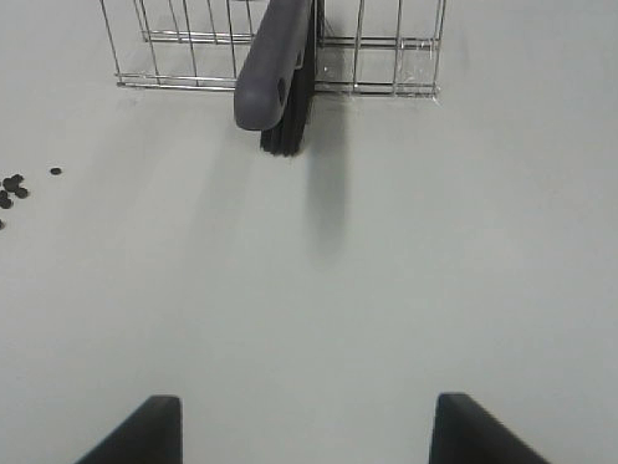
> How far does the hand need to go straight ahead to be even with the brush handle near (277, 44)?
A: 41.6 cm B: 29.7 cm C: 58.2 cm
B
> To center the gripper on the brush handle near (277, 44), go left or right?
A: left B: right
A
